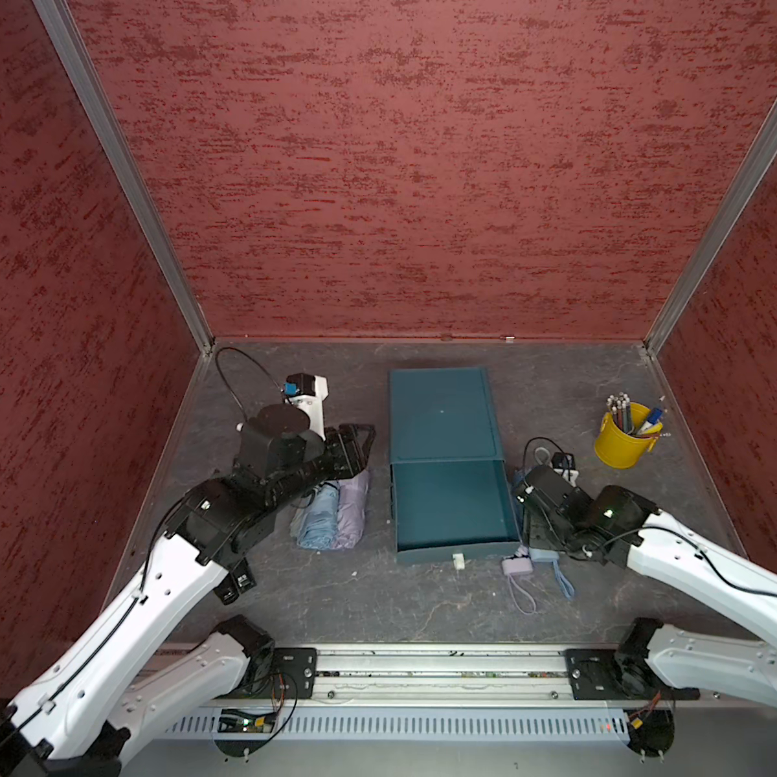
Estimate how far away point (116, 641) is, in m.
0.409
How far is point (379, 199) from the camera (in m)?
0.959
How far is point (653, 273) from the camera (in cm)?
111.2
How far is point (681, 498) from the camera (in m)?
0.964
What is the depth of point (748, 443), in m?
0.927
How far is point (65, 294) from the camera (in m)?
0.763
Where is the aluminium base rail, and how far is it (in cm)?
(288, 680), 74.2 cm
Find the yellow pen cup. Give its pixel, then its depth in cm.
(620, 449), 95.1 cm
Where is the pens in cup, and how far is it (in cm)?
(619, 404), 89.4 cm
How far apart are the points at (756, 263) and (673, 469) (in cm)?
44.2
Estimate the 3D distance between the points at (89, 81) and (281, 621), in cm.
96.4
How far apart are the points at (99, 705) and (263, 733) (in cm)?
41.6
